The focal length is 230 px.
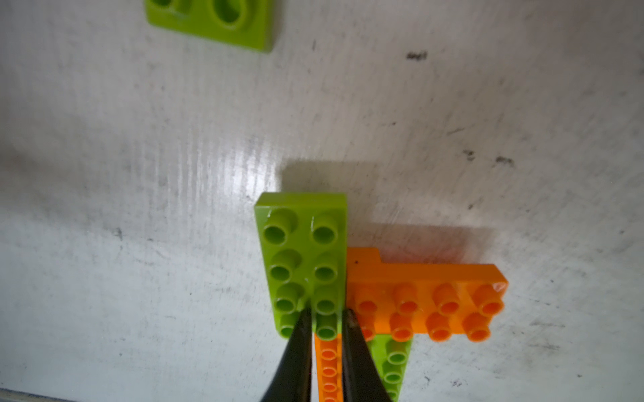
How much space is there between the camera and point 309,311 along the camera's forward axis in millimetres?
93

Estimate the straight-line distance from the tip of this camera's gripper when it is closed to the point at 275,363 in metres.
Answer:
0.083

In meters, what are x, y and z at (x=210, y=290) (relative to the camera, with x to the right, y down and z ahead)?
(-0.061, 0.046, 0.121)

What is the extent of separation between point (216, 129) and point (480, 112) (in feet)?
0.327

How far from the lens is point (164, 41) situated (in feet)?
0.240

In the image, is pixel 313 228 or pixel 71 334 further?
pixel 71 334

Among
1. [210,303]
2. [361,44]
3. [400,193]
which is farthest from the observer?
[210,303]

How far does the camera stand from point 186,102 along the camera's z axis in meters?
0.081

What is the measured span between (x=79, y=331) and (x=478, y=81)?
0.237m

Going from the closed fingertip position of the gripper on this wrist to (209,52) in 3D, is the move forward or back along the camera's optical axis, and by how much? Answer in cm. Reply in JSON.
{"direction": "back", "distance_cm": 2.0}

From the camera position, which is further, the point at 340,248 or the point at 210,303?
the point at 210,303

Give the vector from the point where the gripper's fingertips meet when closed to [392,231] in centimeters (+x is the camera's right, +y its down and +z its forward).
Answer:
(3.2, -3.6, 1.2)

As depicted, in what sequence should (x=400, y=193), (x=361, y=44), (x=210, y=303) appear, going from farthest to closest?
(x=210, y=303) > (x=400, y=193) > (x=361, y=44)

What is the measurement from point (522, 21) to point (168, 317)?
0.664ft

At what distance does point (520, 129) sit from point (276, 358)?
17.5 cm

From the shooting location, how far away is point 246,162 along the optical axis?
9.1 cm

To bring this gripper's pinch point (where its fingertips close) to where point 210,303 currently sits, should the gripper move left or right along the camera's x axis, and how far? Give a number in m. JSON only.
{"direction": "left", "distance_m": 0.063}

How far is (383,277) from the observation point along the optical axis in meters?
0.091

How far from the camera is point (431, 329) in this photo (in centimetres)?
9.6

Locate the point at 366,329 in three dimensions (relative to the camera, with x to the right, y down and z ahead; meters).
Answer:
(0.018, 0.052, 0.096)

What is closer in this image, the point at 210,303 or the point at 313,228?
the point at 313,228

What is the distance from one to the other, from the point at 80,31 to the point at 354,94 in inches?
3.55

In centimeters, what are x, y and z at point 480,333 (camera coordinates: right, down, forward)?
(7.1, 5.7, 10.2)

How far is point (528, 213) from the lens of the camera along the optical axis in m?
0.104

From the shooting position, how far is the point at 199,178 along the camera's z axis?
94 mm

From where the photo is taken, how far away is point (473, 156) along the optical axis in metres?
0.092

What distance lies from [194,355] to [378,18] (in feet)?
0.639
